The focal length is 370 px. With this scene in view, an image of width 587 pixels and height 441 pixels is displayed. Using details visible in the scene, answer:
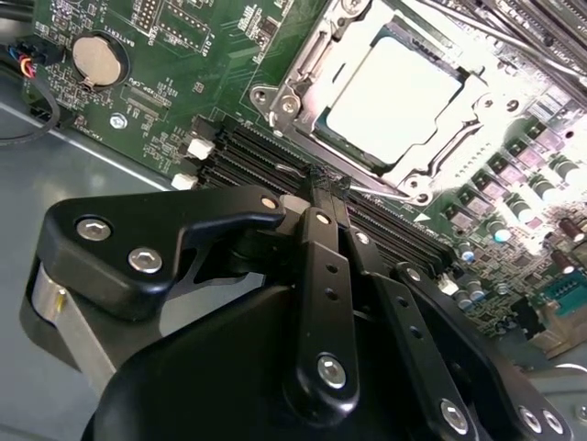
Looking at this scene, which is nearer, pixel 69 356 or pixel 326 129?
pixel 69 356

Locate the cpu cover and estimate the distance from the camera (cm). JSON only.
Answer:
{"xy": [303, 87], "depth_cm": 15.3}

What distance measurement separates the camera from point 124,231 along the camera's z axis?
0.250 feet

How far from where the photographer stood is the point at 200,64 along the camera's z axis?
15.5 centimetres

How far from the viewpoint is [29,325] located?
80mm

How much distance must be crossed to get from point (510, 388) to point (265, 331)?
0.059m

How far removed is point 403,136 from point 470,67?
37 mm

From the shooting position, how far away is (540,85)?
0.150 metres

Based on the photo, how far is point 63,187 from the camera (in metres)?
0.164

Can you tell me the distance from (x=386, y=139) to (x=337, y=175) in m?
0.031

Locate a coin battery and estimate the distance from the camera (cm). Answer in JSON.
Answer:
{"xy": [96, 57], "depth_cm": 15.0}

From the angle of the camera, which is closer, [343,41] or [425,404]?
[425,404]

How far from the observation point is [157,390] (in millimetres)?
54

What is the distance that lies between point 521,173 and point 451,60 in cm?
6.4

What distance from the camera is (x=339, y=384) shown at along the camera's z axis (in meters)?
0.061

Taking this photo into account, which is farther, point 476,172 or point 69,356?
point 476,172

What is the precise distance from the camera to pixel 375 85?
14.7 cm

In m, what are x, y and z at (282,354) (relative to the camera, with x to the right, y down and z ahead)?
(-0.002, 0.026, 0.070)

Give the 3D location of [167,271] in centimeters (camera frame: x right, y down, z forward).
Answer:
(-2.5, 1.1, 7.3)
